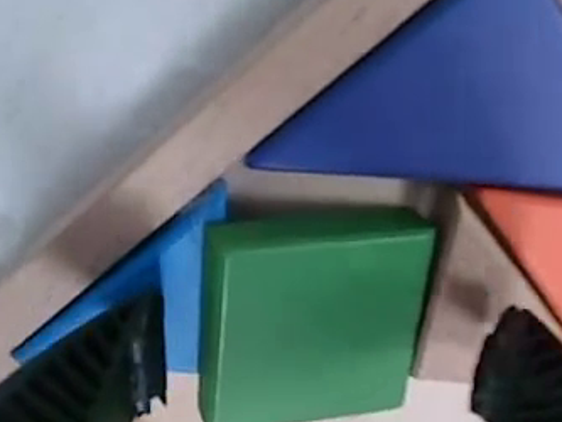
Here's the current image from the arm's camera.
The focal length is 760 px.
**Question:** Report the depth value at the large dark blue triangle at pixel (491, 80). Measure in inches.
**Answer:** roughly 4.4 inches

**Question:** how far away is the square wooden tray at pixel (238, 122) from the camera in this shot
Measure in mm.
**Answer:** roughly 112 millimetres

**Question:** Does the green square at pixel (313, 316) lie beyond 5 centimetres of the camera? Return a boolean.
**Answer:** true

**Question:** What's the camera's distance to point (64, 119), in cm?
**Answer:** roughly 11.8 centimetres

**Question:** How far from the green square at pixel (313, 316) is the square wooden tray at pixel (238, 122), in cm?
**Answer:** roughly 3.4 centimetres

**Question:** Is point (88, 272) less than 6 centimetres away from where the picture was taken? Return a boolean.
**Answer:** false

